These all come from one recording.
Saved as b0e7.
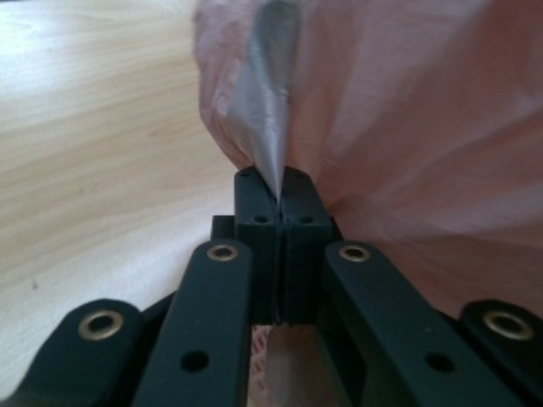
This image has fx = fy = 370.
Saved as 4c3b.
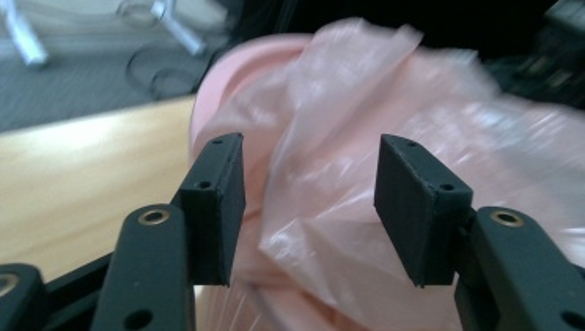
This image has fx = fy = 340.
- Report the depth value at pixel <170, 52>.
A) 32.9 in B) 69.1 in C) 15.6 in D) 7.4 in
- B)
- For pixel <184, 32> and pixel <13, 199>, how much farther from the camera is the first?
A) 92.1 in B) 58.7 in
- B)
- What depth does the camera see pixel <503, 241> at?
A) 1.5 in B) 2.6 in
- B)
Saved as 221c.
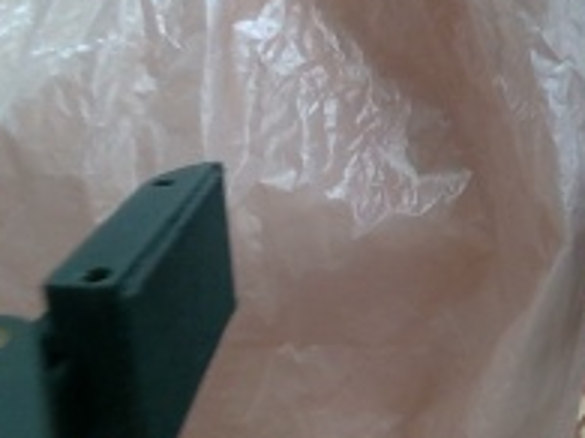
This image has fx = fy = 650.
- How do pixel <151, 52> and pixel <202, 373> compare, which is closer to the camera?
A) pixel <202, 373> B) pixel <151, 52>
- A)
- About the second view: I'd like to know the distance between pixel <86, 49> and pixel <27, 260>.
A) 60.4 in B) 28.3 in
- A)
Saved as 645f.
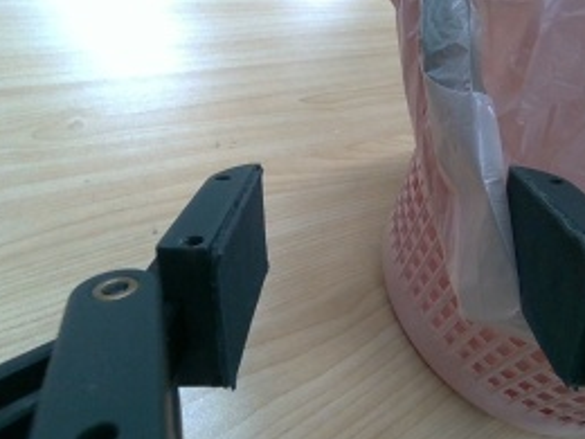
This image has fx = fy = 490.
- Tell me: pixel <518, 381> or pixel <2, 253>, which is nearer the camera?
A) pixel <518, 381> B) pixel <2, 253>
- A)
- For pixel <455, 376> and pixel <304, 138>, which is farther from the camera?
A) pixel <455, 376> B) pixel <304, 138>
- B)
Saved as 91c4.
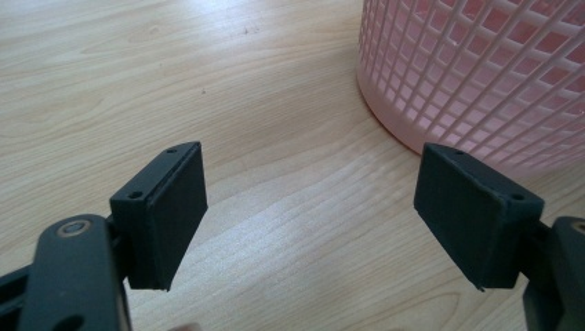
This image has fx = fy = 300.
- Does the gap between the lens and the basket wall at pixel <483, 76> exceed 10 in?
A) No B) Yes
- A)
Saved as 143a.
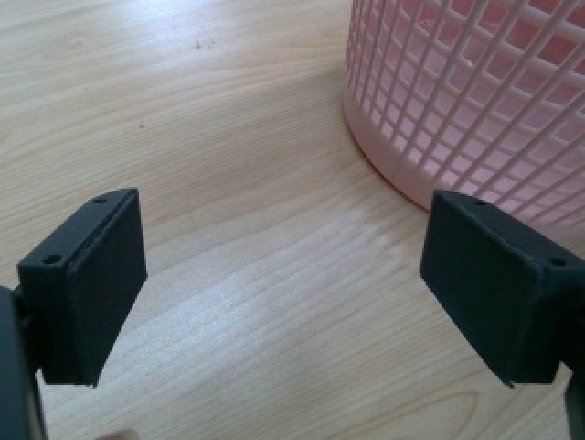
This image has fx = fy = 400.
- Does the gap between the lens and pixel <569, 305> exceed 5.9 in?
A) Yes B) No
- B)
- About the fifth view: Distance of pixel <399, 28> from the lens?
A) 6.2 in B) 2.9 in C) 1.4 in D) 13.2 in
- A)
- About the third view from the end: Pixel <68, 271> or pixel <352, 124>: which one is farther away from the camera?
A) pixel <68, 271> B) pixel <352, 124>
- B)
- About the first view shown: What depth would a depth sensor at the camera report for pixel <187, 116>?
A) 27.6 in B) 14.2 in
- B)
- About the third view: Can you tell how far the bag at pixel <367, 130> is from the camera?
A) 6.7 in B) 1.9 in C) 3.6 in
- A)
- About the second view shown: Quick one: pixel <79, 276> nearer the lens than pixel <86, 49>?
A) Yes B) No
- A)
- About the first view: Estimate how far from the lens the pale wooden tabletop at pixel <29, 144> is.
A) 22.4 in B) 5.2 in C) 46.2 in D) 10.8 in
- D)
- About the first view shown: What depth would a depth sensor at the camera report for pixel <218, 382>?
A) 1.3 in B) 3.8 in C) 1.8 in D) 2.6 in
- C)
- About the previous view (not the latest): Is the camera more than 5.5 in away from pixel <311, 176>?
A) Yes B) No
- A)
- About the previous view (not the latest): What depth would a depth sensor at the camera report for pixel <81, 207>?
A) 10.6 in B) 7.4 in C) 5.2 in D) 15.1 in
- B)
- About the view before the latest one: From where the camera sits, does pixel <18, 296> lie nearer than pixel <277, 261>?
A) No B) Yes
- B)
